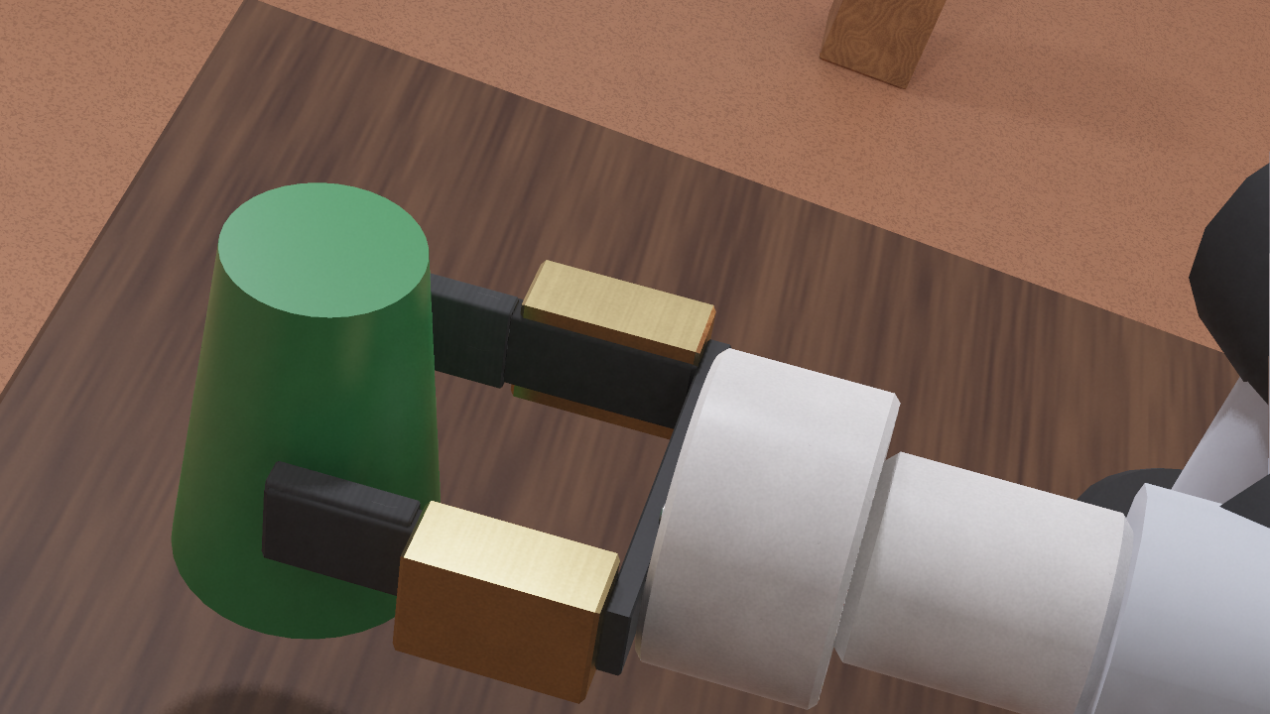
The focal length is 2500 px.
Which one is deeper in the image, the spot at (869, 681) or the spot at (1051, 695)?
The spot at (869, 681)

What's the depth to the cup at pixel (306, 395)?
Approximately 54.5 centimetres

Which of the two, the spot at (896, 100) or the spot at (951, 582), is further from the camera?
The spot at (896, 100)

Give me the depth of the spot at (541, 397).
Approximately 60.9 centimetres

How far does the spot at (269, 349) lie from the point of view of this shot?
Approximately 54.0 centimetres

